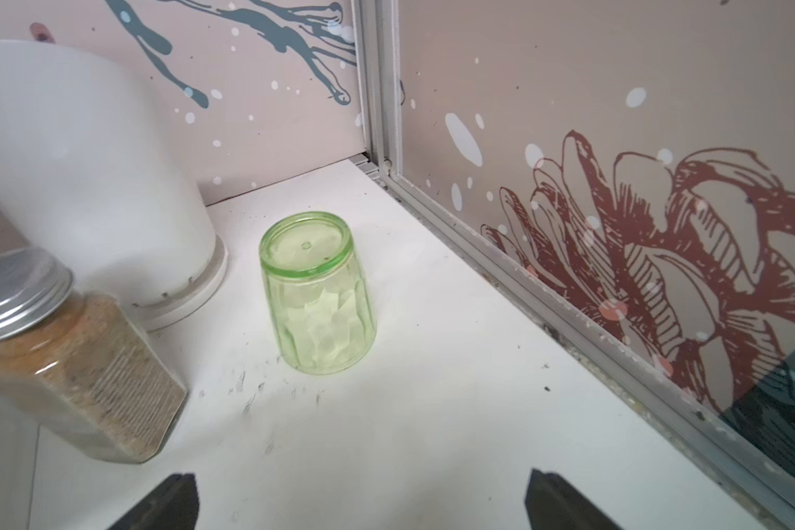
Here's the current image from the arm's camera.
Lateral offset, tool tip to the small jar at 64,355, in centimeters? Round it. My estimate is 13 cm left.
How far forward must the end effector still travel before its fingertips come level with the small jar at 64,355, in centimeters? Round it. 6 cm from the fingertips.
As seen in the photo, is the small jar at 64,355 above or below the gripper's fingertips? The small jar at 64,355 appears above the gripper's fingertips in the photo.
